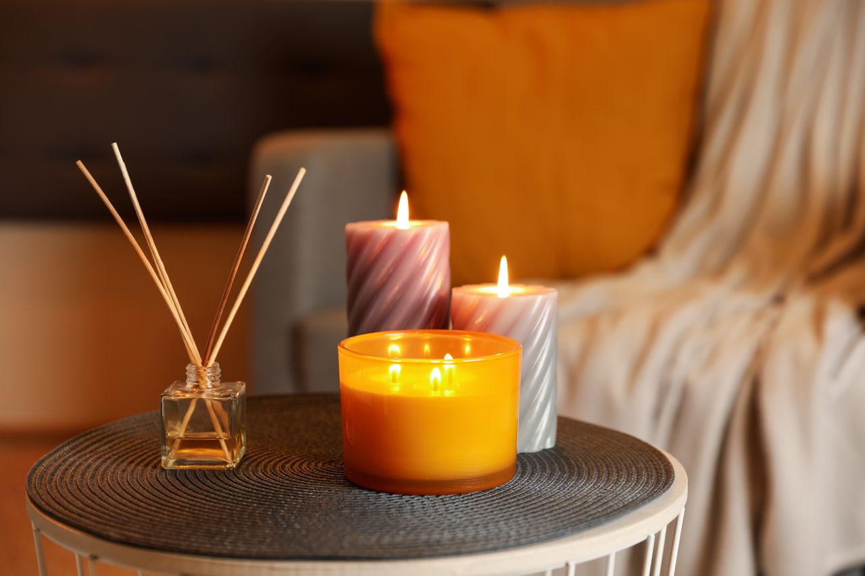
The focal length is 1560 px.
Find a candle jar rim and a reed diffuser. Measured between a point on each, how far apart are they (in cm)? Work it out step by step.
Candle jar rim: at (457, 360), depth ~ 93.8 cm
Reed diffuser: at (203, 387), depth ~ 99.4 cm
Gap across the image ~ 16.3 cm
Depth gap = 99.4 - 93.8 = 5.6 cm
Total distance = sqrt(gap across the image**2 + depth gap**2) = sqrt(16.3**2 + 5.6**2) = 17.2 cm
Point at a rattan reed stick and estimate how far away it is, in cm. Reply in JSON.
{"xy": [154, 249], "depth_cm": 99.9}
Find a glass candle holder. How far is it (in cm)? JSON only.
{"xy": [430, 410], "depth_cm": 93.9}
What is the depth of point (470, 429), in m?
0.945
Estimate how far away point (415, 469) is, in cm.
94.5
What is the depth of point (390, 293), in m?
1.068
